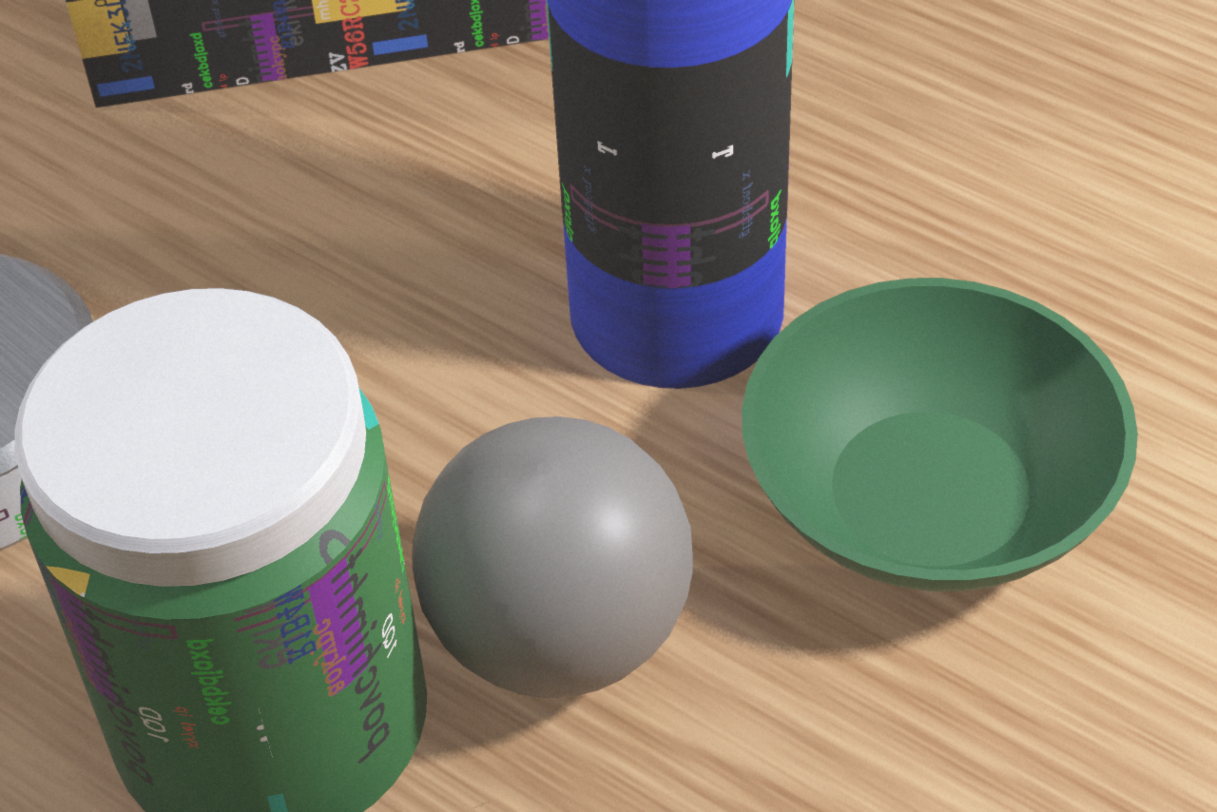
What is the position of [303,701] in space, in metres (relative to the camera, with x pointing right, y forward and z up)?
(-0.065, 0.491, -0.063)

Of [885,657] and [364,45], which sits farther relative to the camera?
[364,45]

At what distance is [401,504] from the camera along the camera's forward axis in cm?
60.0

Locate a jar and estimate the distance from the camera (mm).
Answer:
(224, 555), 450 mm

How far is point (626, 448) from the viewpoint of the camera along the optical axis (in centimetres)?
53.4

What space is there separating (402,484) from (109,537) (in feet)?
0.532

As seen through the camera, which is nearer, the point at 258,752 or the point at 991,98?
the point at 258,752

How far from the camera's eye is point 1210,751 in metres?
0.543

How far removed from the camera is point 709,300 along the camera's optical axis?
23.52 inches

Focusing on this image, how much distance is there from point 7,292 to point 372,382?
0.099m

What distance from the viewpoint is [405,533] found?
0.594 metres

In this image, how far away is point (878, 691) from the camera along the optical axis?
55.8 centimetres

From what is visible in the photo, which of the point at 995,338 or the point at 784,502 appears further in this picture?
the point at 995,338

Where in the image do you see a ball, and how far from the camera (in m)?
[552,556], 0.513 m

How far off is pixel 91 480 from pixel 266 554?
3.8 cm

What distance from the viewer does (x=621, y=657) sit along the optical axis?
52.7 centimetres

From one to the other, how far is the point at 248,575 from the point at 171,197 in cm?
24.5

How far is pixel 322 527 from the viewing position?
1.530 ft

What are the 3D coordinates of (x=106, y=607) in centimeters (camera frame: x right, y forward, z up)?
(-10.1, 46.1, -4.0)
